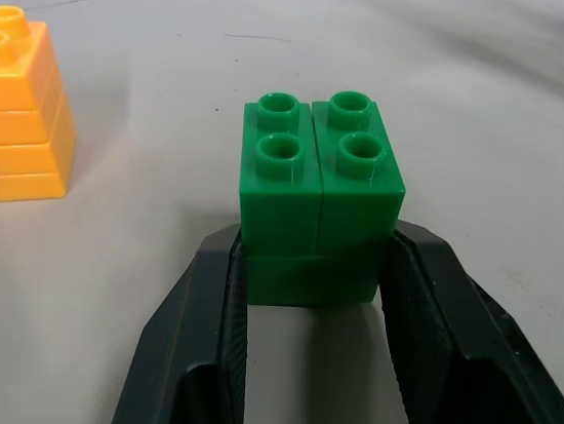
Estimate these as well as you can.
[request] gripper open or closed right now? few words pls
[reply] closed on the green bricks
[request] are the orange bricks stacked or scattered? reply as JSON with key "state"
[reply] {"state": "stacked"}
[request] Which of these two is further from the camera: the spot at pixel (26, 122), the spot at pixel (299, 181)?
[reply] Of the spot at pixel (26, 122) and the spot at pixel (299, 181), the one with the larger depth is the spot at pixel (26, 122).
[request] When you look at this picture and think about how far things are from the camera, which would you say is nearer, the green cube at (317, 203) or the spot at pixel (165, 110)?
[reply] In the depth comparison of the green cube at (317, 203) and the spot at pixel (165, 110), the closer one is the green cube at (317, 203).
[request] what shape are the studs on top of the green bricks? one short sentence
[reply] They are short round cylinders with hollow centers.
